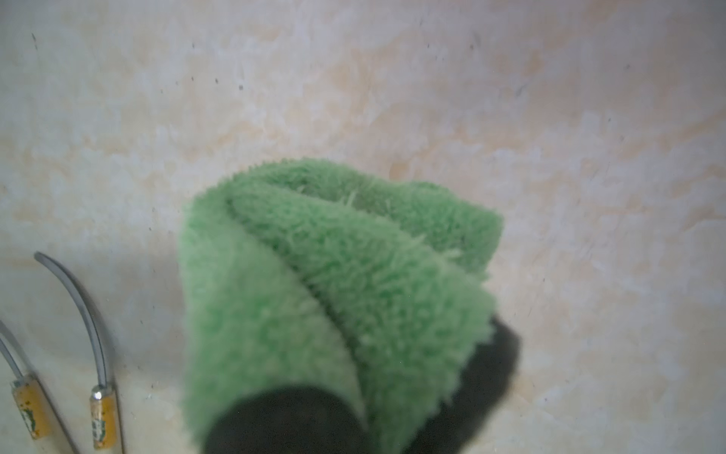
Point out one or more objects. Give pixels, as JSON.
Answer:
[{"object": "folded green rag", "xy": [334, 275]}]

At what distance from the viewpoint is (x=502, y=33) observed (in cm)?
17.9

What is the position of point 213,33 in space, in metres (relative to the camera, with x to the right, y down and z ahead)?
(-0.122, -0.162, 0.214)

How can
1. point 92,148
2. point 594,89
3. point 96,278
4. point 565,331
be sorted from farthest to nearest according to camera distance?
point 96,278, point 92,148, point 565,331, point 594,89

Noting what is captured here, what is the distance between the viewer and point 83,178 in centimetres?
26.3

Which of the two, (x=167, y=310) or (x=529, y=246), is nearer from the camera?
(x=529, y=246)

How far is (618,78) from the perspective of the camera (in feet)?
0.57

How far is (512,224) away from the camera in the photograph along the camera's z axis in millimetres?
201

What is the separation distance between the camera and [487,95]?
0.19 metres

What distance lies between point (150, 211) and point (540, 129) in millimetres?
353

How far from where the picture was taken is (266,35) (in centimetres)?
20.7

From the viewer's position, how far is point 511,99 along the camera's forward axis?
0.18 meters

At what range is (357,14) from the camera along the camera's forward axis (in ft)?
0.63

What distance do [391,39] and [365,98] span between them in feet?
0.14

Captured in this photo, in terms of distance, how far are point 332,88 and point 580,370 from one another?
0.30m

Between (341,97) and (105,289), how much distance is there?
0.32 metres

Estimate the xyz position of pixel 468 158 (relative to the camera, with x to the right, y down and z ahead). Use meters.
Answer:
(0.085, -0.060, 0.198)

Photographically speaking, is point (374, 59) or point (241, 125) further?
point (241, 125)
